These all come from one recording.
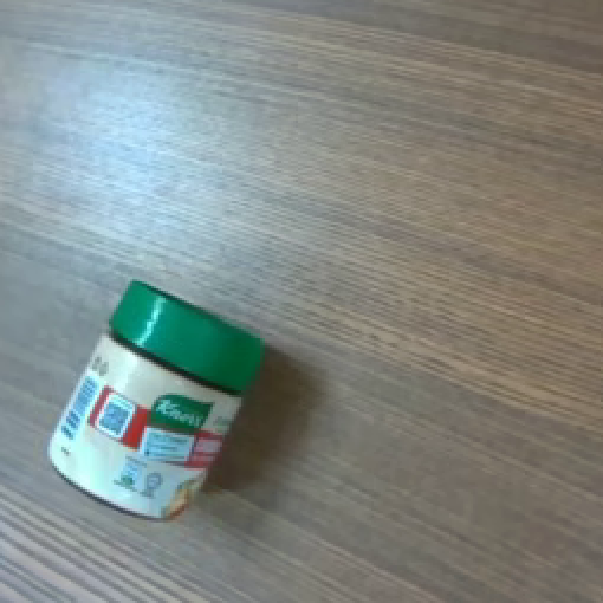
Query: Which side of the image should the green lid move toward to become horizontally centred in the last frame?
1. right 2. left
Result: 1.
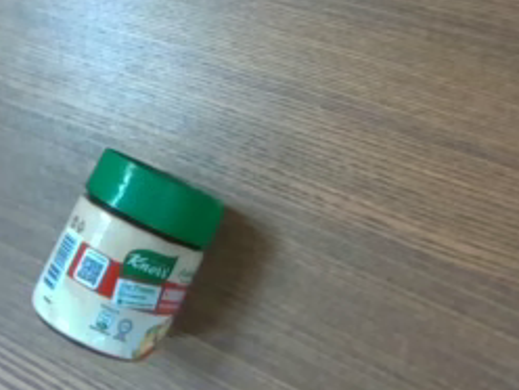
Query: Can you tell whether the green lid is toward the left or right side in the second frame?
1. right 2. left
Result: 2.
